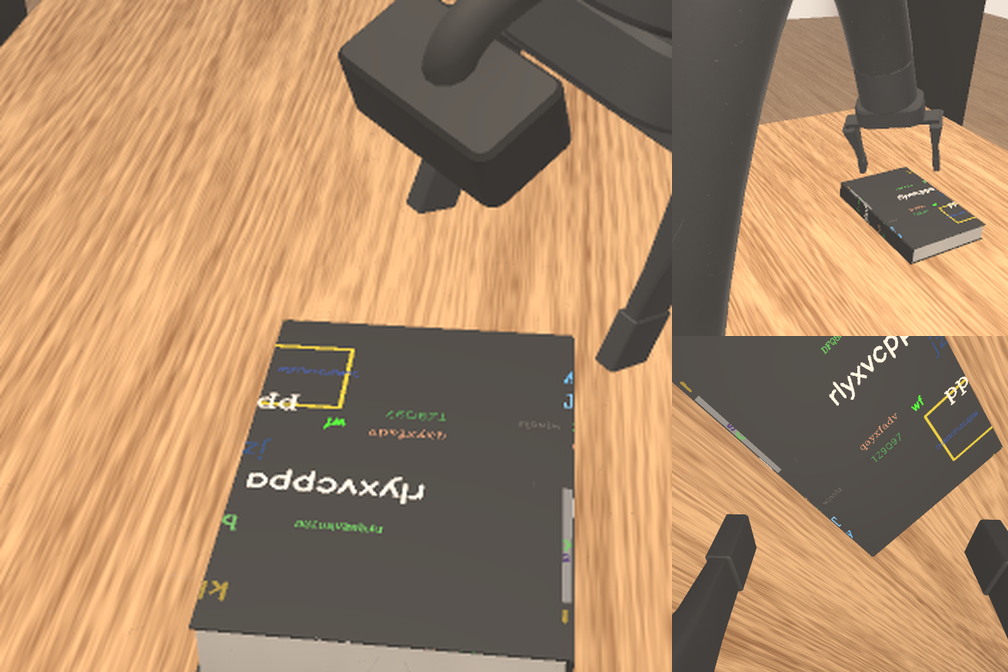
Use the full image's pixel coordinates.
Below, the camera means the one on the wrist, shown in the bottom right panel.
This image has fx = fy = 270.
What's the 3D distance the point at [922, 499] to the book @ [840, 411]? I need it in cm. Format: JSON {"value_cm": 8.4}
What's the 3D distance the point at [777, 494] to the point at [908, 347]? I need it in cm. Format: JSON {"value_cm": 12.1}
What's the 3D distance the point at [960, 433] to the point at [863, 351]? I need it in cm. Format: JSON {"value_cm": 8.1}
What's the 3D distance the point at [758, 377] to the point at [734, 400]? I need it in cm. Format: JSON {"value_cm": 1.7}
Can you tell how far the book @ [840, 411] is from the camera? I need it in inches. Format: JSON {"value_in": 5.9}
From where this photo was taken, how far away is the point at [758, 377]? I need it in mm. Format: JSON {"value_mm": 134}
